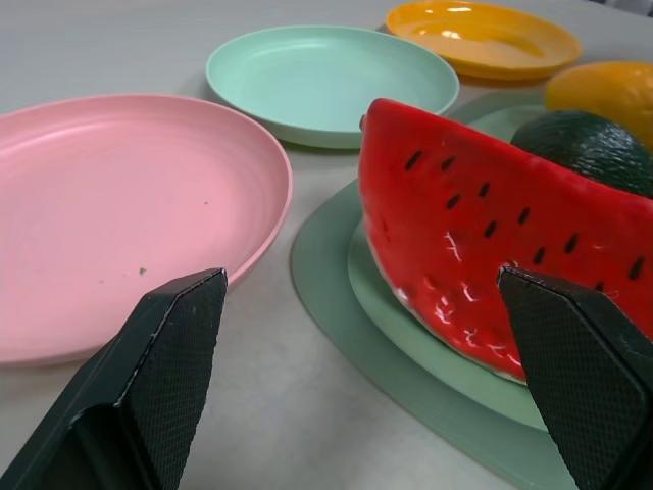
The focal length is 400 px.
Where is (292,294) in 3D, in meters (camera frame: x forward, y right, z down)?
(0.188, -0.016, 0.022)

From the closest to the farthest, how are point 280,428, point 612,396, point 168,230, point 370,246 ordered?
point 612,396
point 280,428
point 370,246
point 168,230

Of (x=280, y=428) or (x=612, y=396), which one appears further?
(x=280, y=428)

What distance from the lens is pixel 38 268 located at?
0.186m

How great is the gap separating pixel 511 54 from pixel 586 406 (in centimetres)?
44.4

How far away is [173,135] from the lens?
263 mm

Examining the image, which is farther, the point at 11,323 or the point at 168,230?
the point at 168,230

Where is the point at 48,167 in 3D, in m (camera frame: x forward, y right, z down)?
(0.235, -0.165, -0.047)

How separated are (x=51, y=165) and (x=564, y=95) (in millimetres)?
335

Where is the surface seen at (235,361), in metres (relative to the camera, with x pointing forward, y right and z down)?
(0.164, -0.037, 0.047)

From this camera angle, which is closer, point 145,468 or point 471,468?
point 145,468

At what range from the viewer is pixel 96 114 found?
0.262m

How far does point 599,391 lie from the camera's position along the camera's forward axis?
0.064 metres

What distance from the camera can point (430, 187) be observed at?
14.7 centimetres

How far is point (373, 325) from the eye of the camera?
176 mm

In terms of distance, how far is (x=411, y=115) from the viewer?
14.6 centimetres

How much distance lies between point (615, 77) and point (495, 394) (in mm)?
232

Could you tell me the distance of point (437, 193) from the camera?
0.146 metres

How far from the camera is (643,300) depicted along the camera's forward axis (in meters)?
0.117

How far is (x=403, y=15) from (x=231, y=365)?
1.399 feet

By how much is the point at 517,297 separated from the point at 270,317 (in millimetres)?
113

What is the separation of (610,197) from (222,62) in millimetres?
295

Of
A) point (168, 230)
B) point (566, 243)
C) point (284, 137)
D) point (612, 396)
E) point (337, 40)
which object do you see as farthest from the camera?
point (337, 40)
